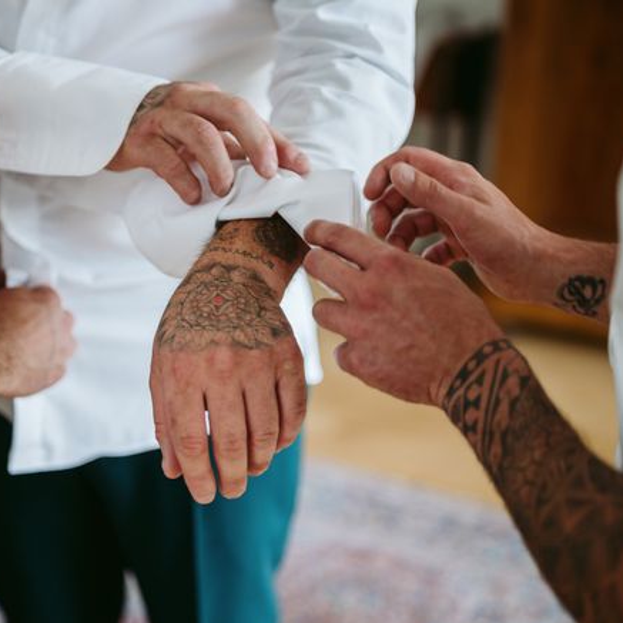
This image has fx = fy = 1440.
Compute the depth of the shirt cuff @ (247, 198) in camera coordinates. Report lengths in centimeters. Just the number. 89.6
